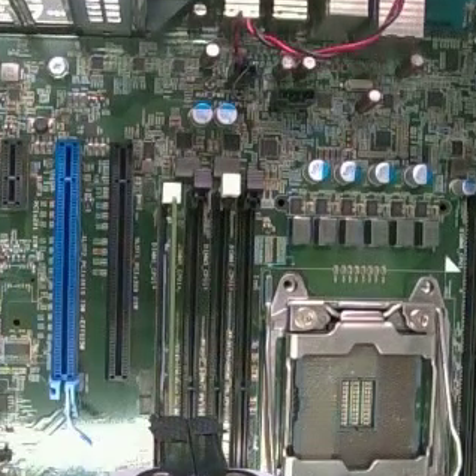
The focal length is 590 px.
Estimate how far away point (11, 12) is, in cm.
21.0
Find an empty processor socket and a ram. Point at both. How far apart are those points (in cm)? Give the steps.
Empty processor socket: pixel (357, 401), depth ≈ 23.6 cm
Ram: pixel (166, 306), depth ≈ 23.2 cm
Offset in the image plane ≈ 8.6 cm
Depth offset = 23.6 - 23.2 = 0.4 cm
Total distance = √(offset in the image plane² + depth offset²) = √(8.6² + 0.4²) = 8.6 cm
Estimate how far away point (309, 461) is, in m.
0.23
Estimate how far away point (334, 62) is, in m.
0.23
